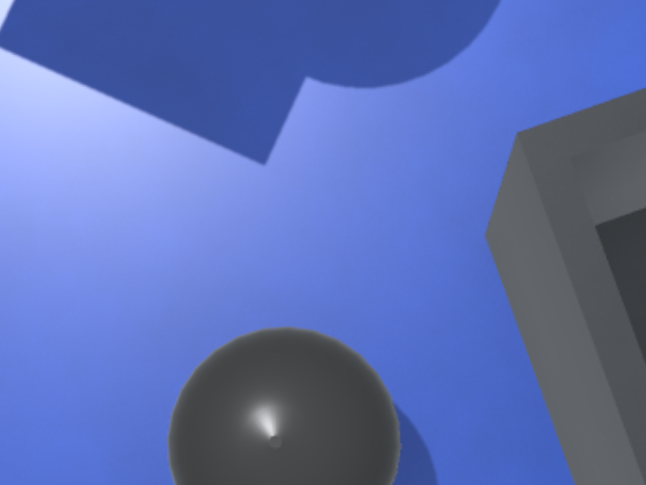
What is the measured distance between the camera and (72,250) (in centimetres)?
54.8

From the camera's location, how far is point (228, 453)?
1.549 feet

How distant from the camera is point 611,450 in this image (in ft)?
1.319

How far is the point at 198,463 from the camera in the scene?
1.568 feet

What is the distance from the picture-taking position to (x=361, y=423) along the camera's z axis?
47.8 cm

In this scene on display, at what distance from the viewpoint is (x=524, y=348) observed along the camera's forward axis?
53.6cm

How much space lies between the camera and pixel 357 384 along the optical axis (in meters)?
0.483

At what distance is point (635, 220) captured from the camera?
1.760 feet
